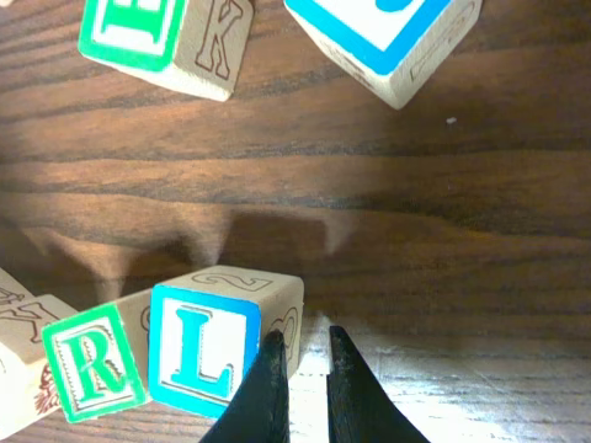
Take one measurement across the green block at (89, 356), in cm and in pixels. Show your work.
Physical size ≈ 2.7 cm
Opposite edges: (76, 315), (108, 412)
Apparent size = sqrt((108 - 76)^2 + (412 - 315)^2) = 102 px
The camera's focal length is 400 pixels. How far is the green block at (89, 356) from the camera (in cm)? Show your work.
Depth = focal length * physical size / apparent size = 400 * 2.7 / 102 = 10.6 cm
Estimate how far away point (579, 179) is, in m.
0.093
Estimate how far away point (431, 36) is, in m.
0.079
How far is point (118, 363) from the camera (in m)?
0.104
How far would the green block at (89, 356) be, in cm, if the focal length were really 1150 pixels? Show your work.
Depth = focal length * physical size / apparent size = 1150 * 2.7 / 102 = 30.4 cm
